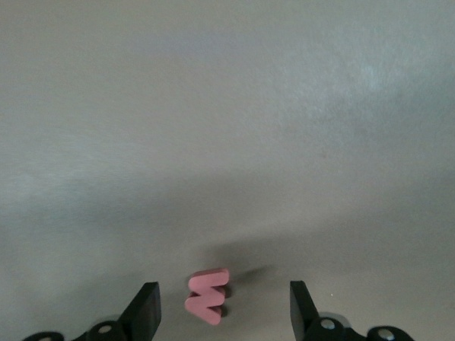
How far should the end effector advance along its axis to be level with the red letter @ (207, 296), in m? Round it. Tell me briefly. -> The axial distance from the jaws to the red letter @ (207, 296) is 0.02 meters.
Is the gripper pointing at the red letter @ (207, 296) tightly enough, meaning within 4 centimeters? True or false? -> true
